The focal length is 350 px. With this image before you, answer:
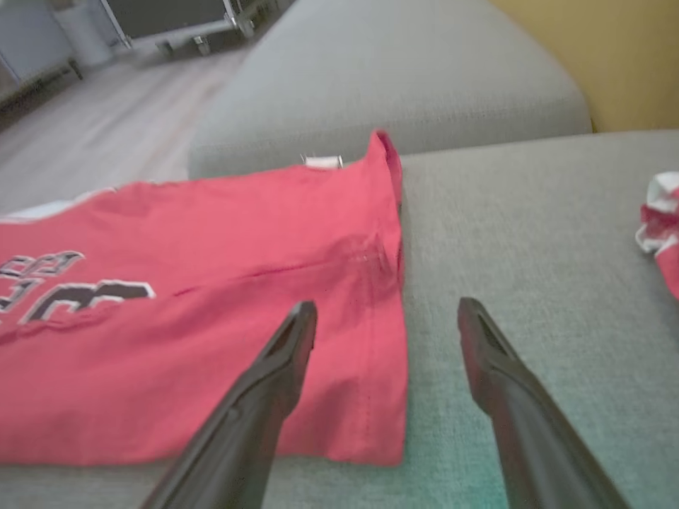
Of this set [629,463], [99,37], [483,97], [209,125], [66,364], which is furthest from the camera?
[99,37]

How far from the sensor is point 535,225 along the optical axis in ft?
0.63

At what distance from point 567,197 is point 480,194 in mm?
54

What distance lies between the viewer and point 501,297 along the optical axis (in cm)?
15.9

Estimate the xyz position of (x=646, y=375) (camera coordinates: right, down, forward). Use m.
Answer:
(0.120, 0.047, 0.118)

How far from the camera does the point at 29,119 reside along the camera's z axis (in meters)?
2.11

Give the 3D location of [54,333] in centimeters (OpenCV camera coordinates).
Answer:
(-14.7, 4.1, 19.2)

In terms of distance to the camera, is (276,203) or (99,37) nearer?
(276,203)

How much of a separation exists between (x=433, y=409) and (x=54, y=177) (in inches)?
68.06

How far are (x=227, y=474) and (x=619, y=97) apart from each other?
0.55m

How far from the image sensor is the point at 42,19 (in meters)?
2.27

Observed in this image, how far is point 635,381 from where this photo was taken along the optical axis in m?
0.12

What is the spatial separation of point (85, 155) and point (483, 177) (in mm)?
1726

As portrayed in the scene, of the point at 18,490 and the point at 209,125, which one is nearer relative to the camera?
the point at 18,490

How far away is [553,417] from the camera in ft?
0.20

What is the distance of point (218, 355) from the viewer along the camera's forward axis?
0.15m

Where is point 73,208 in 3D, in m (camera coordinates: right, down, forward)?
(-0.221, -0.037, 0.316)

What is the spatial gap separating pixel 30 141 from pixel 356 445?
2.33 m

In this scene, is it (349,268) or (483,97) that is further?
(483,97)

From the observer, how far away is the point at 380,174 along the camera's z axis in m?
0.23

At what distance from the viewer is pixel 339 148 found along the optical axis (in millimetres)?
450

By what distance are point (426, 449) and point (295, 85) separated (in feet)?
1.66

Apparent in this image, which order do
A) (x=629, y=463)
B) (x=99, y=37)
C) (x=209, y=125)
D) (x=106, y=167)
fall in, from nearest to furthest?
(x=629, y=463), (x=209, y=125), (x=106, y=167), (x=99, y=37)
